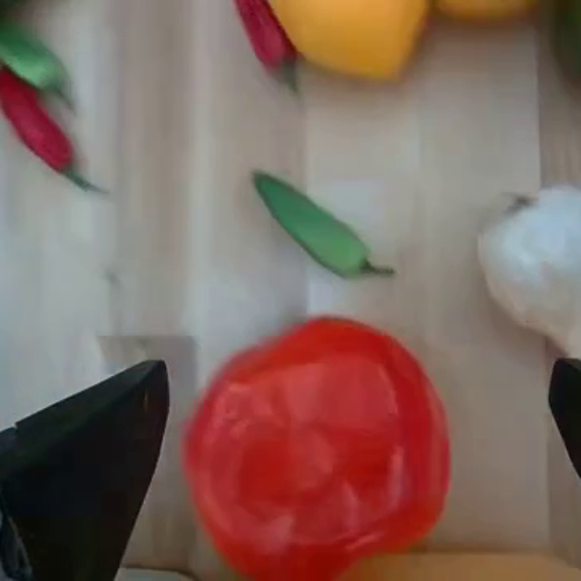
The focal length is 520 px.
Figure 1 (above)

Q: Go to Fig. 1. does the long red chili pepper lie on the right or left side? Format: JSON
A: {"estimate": "left"}
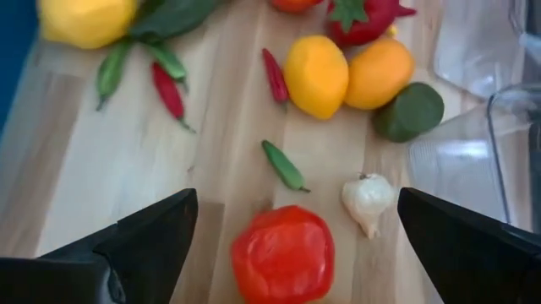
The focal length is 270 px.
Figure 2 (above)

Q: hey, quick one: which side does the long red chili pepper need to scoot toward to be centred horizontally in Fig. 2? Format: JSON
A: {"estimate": "right"}
